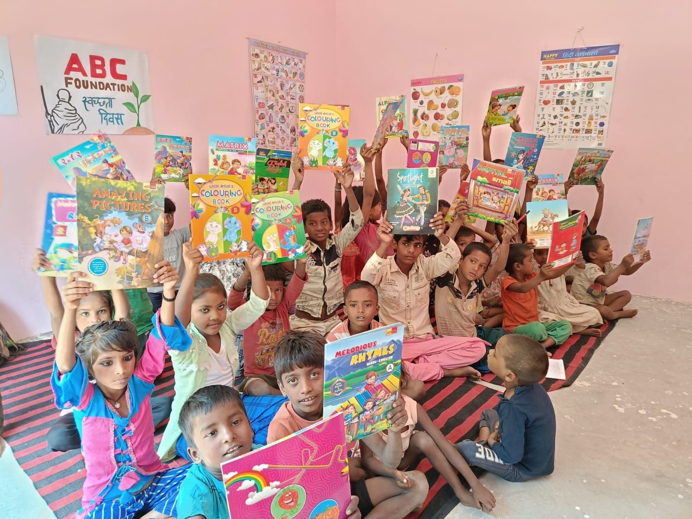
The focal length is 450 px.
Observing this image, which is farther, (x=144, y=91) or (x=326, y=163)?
(x=144, y=91)

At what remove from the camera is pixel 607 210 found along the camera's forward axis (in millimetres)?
4176

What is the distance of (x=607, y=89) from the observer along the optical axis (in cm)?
393

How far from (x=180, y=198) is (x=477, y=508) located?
11.2 feet

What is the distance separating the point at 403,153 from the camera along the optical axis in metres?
5.30

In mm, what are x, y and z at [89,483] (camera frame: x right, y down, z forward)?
(-847, 741, 1483)

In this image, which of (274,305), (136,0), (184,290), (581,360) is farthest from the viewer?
(136,0)

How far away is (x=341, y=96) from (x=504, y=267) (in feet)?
11.6

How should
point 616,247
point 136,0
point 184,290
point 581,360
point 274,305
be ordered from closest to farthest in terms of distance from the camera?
point 184,290 < point 274,305 < point 581,360 < point 136,0 < point 616,247

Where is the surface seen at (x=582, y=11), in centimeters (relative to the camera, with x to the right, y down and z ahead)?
(207, -217, 393)

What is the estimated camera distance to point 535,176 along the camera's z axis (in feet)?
11.8

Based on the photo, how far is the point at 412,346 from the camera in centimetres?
274

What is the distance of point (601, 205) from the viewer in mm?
3830

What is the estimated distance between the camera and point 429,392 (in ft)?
8.34

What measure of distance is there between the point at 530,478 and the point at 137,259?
5.65 feet

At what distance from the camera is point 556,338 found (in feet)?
10.2

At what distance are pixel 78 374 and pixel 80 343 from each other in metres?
0.18

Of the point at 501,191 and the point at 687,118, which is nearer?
the point at 501,191

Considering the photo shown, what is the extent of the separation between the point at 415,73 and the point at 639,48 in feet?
6.93

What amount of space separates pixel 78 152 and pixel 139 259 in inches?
42.8

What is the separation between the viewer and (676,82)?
3676 millimetres

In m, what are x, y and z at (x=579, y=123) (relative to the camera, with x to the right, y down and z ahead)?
(2.13, -1.24, 4.10)

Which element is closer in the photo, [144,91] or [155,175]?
[155,175]
